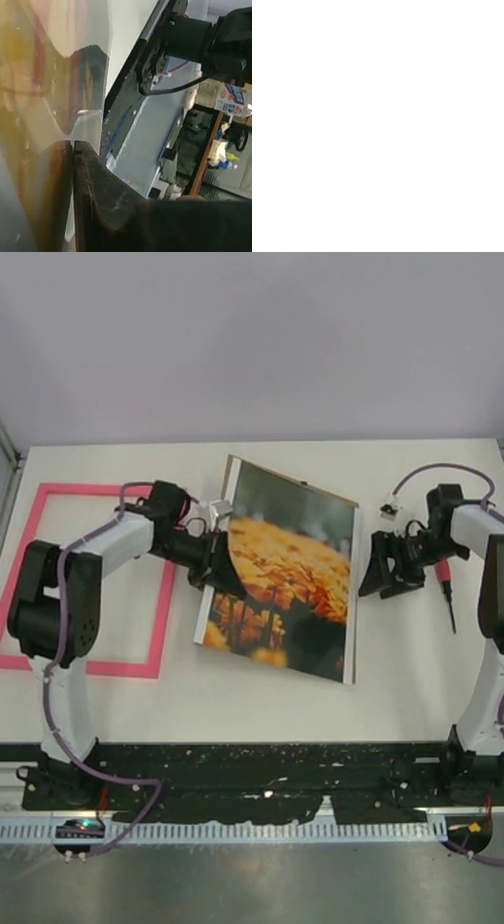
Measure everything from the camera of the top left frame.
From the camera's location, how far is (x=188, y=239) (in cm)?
3.5

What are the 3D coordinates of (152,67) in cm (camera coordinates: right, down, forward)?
(3.7, -8.6, 55.3)

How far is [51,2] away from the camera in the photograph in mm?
244

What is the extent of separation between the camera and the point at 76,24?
0.294m

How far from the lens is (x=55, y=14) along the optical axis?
0.254 m

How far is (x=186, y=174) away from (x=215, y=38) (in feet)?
9.473

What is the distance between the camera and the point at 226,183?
3.937 meters

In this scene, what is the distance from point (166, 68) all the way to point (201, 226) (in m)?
0.621

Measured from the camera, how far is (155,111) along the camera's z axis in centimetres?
70.6

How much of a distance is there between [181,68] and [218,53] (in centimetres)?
23.2

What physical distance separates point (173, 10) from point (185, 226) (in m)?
0.567

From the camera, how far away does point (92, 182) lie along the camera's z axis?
0.095 meters

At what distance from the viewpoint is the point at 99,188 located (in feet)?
0.302

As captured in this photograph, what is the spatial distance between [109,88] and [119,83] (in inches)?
1.48

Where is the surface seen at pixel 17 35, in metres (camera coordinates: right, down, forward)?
(-0.064, -0.053, 0.212)

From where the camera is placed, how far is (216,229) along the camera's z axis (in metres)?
0.035

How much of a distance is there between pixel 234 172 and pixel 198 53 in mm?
3599

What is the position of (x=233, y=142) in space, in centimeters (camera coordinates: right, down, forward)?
(103.3, 15.4, 389.7)
